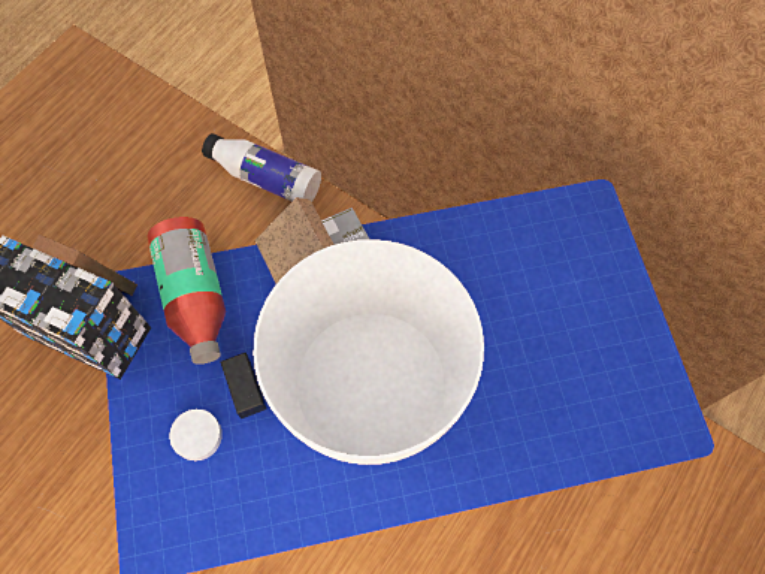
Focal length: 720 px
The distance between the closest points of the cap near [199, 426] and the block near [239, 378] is 0.023 meters.
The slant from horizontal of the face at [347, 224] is 0°.
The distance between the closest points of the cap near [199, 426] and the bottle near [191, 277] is 0.048 meters.
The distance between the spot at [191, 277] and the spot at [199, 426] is 0.157 meters.
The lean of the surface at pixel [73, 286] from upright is 90°.
